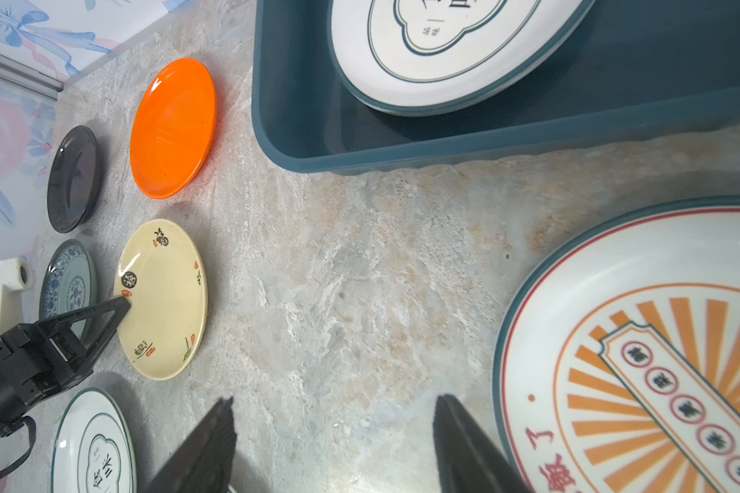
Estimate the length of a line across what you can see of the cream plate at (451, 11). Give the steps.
Physical size ≈ 16.2 cm
Edge pixels: (328, 23), (578, 23)
Apparent size = 578 − 328 = 250 px
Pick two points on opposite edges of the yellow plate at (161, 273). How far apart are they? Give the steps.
Physical size ≈ 15.6 cm
Edge pixels: (153, 220), (169, 377)
Apparent size = √((169 − 153)² + (377 − 220)²) = 158 px
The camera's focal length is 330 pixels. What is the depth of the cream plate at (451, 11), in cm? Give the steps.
Depth = focal length × physical size ÷ apparent size = 330 × 16.2 ÷ 250 = 21.4 cm
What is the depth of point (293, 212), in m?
0.290
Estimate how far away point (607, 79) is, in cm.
18.1
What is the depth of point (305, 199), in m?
0.285
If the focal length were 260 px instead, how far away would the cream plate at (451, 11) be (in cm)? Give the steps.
Depth = focal length × physical size ÷ apparent size = 260 × 16.2 ÷ 250 = 16.8 cm
